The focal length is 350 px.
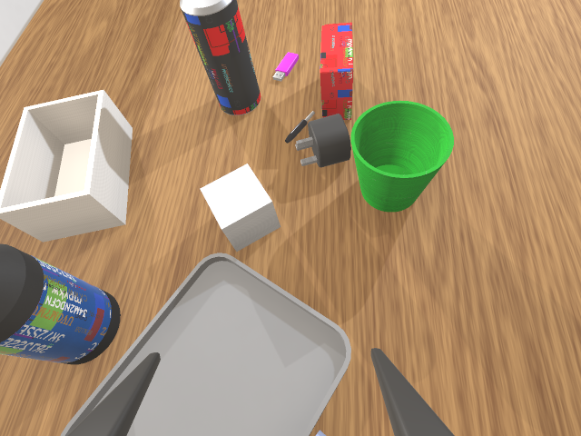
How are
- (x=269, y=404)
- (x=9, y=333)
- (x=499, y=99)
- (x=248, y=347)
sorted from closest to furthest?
(x=9, y=333), (x=269, y=404), (x=248, y=347), (x=499, y=99)

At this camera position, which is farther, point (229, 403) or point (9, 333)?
point (229, 403)

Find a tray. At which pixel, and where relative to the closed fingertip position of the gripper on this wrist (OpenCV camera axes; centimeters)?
[231, 359], offset (-4.1, 7.2, 17.2)

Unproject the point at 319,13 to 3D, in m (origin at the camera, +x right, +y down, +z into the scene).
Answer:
(0.042, -0.299, 0.509)

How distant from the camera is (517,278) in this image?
0.299 meters

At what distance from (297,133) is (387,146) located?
0.351 feet

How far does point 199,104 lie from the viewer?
0.450 meters

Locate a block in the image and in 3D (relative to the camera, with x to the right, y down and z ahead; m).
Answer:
(241, 207), at (-0.043, -0.009, 0.308)

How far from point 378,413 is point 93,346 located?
24.1 centimetres

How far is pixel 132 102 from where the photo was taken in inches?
18.43

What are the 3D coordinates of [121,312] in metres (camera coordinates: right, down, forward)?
(-0.160, 0.090, 0.329)

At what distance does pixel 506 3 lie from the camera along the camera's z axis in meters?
0.468

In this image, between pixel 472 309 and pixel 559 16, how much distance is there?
412 mm

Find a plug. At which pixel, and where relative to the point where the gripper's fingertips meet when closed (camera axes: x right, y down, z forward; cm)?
[327,142], offset (4.5, -12.3, 22.1)

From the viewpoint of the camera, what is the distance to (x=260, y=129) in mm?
416

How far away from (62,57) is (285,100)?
1.228ft

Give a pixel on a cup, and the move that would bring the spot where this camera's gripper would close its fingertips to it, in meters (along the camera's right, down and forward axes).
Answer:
(398, 151), offset (0.117, -0.115, 0.226)

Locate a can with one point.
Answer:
(223, 53)

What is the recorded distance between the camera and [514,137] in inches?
14.44

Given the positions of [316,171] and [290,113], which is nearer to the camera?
[316,171]

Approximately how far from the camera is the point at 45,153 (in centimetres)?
40.4

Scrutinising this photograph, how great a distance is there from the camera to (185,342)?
0.306 m

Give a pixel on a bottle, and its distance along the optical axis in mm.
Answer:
(52,312), 249 mm
